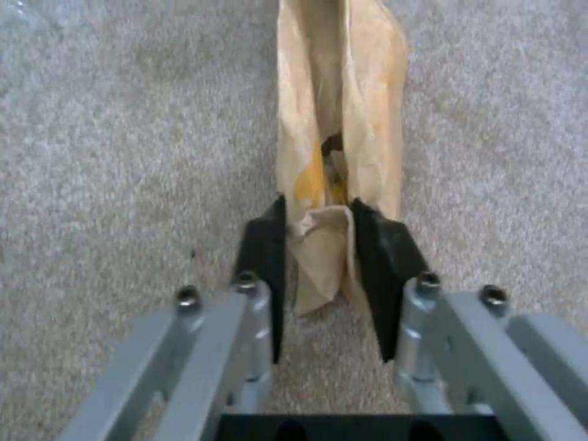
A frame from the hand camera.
* **extra depth of pixel (545, 79) over pixel (290, 340) (millimeters):** 111
* **extra depth of pixel (222, 201) over pixel (315, 406) (millimeters):** 25
* **extra depth of pixel (130, 27) over pixel (118, 244) (millimeters):** 45
* **range to pixel (265, 203) (millimeters):** 195
* **pixel (290, 340)–pixel (118, 244) distance (millimeters):** 107
